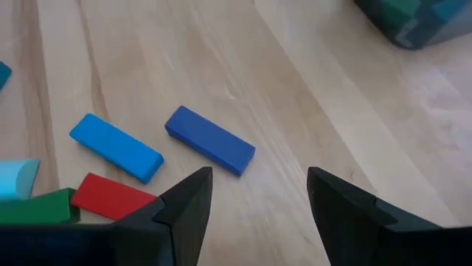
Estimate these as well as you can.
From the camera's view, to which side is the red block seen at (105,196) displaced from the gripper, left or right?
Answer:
left
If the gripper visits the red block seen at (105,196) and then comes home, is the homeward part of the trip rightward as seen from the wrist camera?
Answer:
yes
